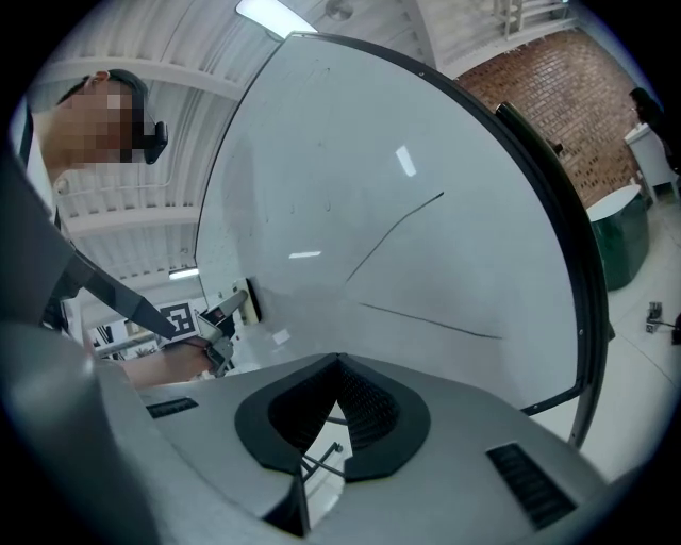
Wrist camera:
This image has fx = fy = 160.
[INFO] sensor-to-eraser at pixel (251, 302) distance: 33.8 centimetres.
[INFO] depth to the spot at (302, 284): 25.1 centimetres.
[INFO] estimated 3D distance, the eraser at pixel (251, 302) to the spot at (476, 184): 42.4 centimetres.
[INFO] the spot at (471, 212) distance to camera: 11.5 centimetres.
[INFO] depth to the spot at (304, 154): 20.4 centimetres.
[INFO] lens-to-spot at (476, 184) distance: 10.8 centimetres.
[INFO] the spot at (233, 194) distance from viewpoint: 35.3 centimetres.
